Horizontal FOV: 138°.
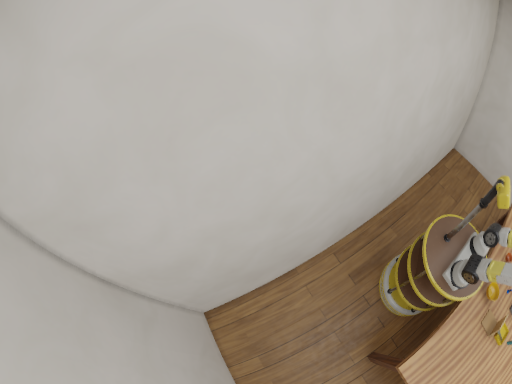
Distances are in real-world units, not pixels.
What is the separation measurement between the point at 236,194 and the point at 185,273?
61.2 centimetres

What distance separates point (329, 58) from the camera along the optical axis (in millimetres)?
551

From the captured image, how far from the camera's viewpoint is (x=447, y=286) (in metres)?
0.767

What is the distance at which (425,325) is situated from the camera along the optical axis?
1254 mm

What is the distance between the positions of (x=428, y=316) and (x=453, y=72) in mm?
2116

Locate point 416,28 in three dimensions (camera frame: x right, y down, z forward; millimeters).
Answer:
(718, -732, 550)

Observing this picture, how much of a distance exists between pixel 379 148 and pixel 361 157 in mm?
165

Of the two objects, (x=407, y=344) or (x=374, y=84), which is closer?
(x=374, y=84)

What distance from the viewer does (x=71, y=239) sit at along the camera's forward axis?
566mm

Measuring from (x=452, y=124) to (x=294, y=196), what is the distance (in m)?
2.257

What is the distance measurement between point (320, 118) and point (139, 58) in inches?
24.28

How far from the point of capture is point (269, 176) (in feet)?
2.711

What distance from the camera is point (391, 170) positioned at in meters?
1.420

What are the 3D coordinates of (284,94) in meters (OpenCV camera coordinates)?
(0.086, -0.293, 0.590)

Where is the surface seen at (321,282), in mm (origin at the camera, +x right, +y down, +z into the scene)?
(609, 842, 1792)

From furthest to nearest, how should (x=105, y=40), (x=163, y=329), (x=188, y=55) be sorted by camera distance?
(x=163, y=329) > (x=188, y=55) > (x=105, y=40)

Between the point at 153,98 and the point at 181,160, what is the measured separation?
8.28 inches

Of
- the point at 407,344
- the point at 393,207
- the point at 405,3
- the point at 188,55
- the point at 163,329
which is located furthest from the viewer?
the point at 393,207

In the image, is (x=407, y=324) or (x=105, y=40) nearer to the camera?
(x=105, y=40)

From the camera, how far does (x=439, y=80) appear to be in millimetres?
896

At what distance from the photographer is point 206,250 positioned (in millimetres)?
1005

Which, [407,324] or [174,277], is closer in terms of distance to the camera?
[174,277]

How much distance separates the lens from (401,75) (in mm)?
731
